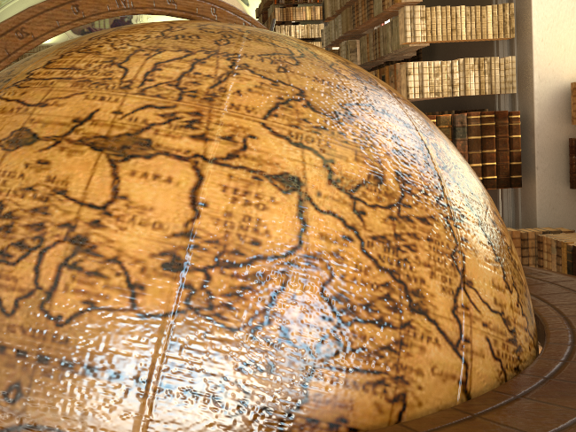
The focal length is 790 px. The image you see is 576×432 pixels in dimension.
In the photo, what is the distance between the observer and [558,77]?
19.8 feet

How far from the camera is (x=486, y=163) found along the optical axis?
19.5 ft

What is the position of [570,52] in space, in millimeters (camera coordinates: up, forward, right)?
(1244, 6018, 2143)

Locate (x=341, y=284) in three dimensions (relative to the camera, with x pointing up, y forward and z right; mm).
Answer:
(-60, 699, 47)

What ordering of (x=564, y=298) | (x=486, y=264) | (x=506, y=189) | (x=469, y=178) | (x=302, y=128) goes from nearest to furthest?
1. (x=302, y=128)
2. (x=486, y=264)
3. (x=469, y=178)
4. (x=564, y=298)
5. (x=506, y=189)

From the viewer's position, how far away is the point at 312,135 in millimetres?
767

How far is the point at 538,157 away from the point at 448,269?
5605mm

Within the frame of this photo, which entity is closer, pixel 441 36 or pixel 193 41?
pixel 193 41

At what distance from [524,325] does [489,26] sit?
5423mm

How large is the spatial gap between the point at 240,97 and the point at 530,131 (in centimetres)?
571

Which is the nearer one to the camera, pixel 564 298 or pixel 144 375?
pixel 144 375

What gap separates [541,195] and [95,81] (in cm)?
574

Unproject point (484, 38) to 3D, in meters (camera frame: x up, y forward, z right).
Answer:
(1.34, 5.92, 1.47)

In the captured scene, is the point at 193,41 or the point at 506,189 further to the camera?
the point at 506,189

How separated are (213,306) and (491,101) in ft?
20.6

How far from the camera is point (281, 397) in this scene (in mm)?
659

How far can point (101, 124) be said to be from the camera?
0.74 meters

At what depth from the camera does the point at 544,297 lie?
1.14 metres

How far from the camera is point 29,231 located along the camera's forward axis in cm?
69

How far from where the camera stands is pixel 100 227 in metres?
0.68

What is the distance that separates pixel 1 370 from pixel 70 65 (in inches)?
13.3

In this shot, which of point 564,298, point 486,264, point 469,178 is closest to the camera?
point 486,264

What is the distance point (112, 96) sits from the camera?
765 mm
